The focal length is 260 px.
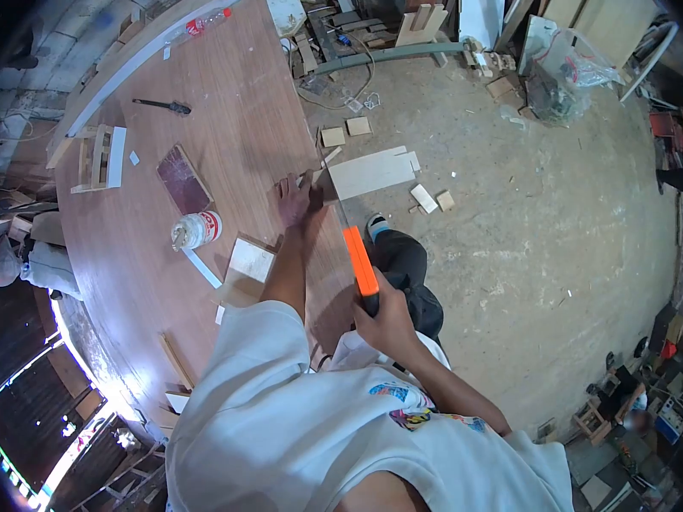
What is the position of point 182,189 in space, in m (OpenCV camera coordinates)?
(-0.427, -0.180, 0.598)

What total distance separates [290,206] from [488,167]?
3.977 ft

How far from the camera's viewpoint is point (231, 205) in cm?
61.8

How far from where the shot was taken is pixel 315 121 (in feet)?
4.057

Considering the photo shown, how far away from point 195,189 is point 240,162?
0.456ft

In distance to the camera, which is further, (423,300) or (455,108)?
(455,108)

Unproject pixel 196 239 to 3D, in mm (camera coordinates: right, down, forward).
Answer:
(-324, -40, 524)

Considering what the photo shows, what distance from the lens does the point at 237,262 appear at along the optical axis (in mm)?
630

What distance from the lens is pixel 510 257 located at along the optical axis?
1360 millimetres

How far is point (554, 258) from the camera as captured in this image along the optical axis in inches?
52.58

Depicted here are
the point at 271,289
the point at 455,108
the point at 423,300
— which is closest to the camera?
the point at 271,289

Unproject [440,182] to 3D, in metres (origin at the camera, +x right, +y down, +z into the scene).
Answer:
(0.517, -0.393, 1.278)

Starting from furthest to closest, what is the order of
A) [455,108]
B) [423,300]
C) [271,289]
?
[455,108] → [423,300] → [271,289]

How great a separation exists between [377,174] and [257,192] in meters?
0.288

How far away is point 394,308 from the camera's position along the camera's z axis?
32.1 cm

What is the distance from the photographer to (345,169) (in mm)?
543

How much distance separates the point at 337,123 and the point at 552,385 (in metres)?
2.777

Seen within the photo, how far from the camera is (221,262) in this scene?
0.649 meters

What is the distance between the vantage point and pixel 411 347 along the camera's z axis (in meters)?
0.316

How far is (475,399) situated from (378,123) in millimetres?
1276

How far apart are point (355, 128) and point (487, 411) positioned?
1.299m

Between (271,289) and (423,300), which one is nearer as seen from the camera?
(271,289)
